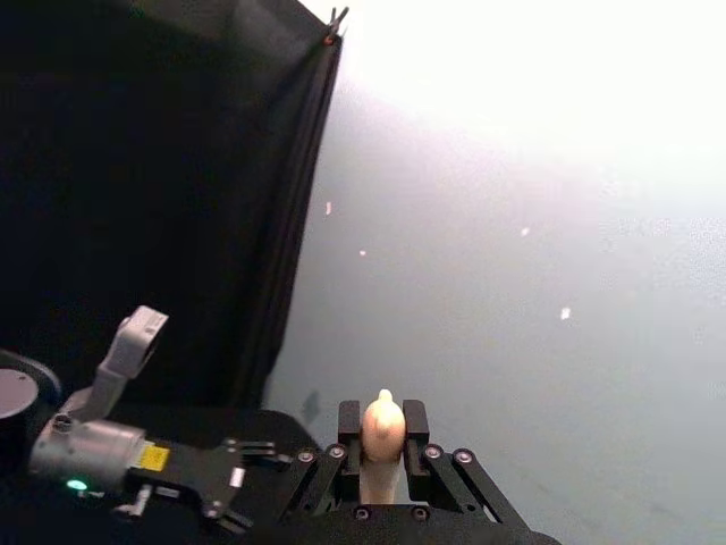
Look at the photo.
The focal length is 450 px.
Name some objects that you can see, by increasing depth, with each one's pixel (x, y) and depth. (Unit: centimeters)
black clamp: [209, 479]; 40.0 cm
black curtain: [160, 154]; 90.9 cm

